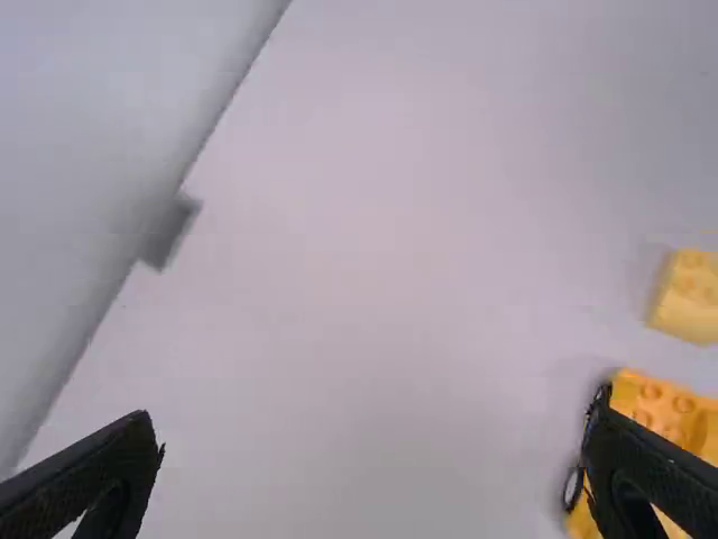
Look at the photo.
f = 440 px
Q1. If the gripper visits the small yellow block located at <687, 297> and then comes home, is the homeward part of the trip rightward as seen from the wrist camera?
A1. No.

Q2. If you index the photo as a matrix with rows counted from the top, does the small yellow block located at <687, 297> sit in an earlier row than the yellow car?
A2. Yes.

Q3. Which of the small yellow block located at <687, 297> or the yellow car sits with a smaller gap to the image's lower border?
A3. The yellow car.

